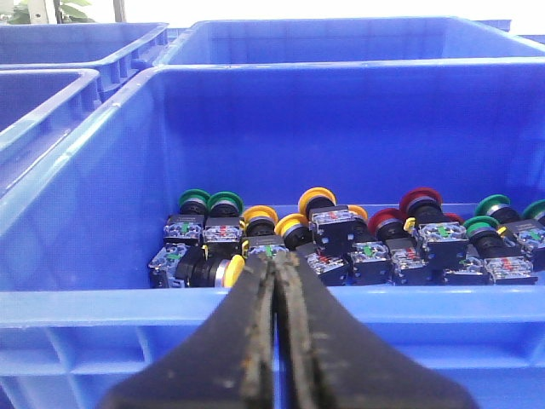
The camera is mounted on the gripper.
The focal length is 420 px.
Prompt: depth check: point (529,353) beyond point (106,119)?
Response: nope

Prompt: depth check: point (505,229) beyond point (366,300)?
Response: yep

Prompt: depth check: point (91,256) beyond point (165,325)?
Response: yep

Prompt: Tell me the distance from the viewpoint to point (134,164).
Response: 33.2 cm

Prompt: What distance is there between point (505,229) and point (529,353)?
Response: 26.5 cm

